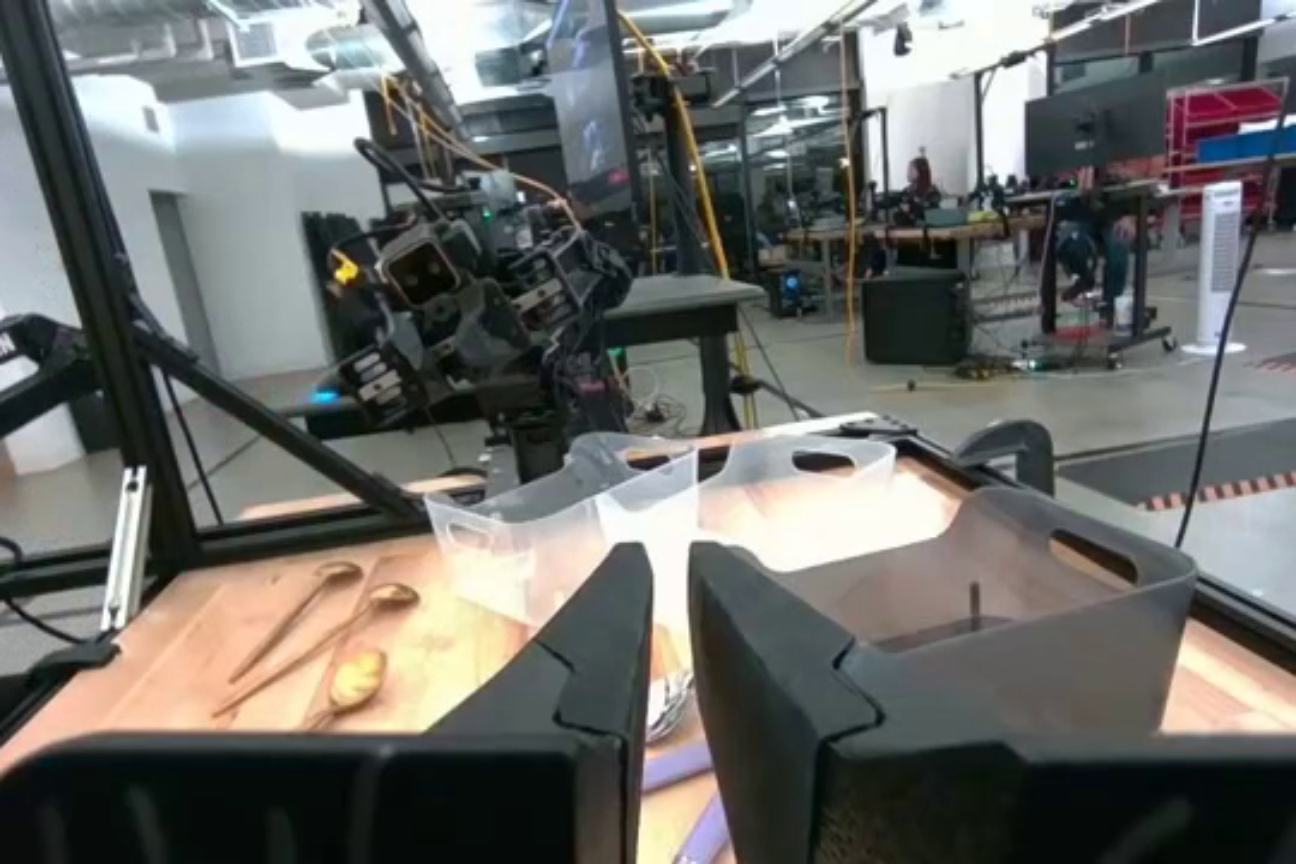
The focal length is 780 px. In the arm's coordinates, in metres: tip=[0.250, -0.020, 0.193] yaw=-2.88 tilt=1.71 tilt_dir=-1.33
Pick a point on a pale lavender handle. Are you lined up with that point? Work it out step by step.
Pale lavender handle: at (682, 764)
Going straight down, the gripper lands: below the picture
Offset right in the picture ≈ 0.006 m
Offset up in the picture ≈ 0.238 m
Picture right, in the arm's axes = (cos(yaw), sin(yaw)) = (cos(-2.88), sin(-2.88)) = (-0.966, -0.259)
Picture up, in the arm's axes = (-sin(yaw), cos(yaw)) = (0.259, -0.966)
Move = offset right × picture right + offset up × picture up = 0.006 × (-0.966, -0.259) + 0.238 × (0.259, -0.966) = (0.056, -0.231) m
New position = tip + move = (0.250, -0.020) + (0.056, -0.231) = (0.306, -0.251) m
Length of the move = √(0.056² + (-0.231)²) = 0.238 m
Lined up (within 0.02 m)? 0.238 ≥ 0.02, so no
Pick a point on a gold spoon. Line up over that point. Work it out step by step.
Gold spoon: at (361, 673)
Going straight down, the gripper lands: below the picture
Offset right in the picture ≈ -0.182 m
Offset up in the picture ≈ 0.330 m
Picture right, in the arm's axes = (cos(yaw), sin(yaw)) = (cos(-2.88), sin(-2.88)) = (-0.966, -0.259)
Picture up, in the arm's axes = (-sin(yaw), cos(yaw)) = (0.259, -0.966)
Move = offset right × picture right + offset up × picture up = -0.182 × (-0.966, -0.259) + 0.330 × (0.259, -0.966) = (0.261, -0.272) m
New position = tip + move = (0.250, -0.020) + (0.261, -0.272) = (0.511, -0.292) m
Length of the move = √(0.261² + (-0.272)²) = 0.377 m
Lined up already (within 0.02 m)? 0.377 ≥ 0.02, so no
